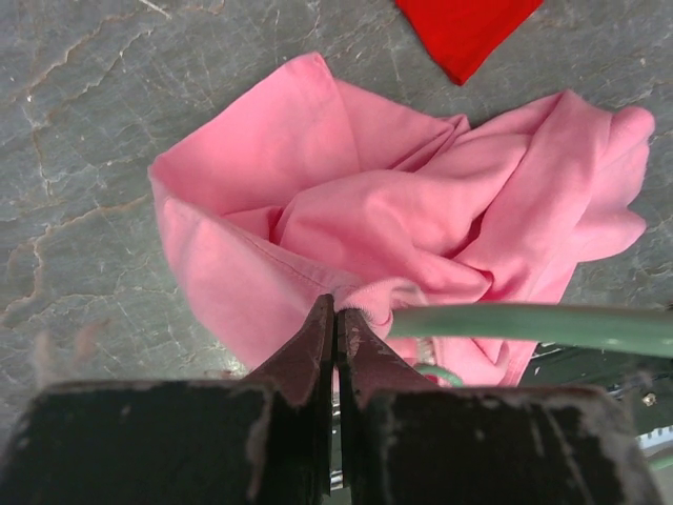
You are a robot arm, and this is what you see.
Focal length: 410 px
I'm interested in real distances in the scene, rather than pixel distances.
Straight-line distance, point (52, 41) to point (587, 300): 43.0 cm.
The range from the camera to point (352, 223) is 21.8 cm.
Between point (587, 300) and point (346, 37), the one that lies farther from the camera is point (587, 300).
From the lens, point (357, 67) is about 28.2 cm away.
Looking through the camera, point (63, 57) is about 25.5 cm away.
The camera depth at point (574, 91) is 30.8 cm.
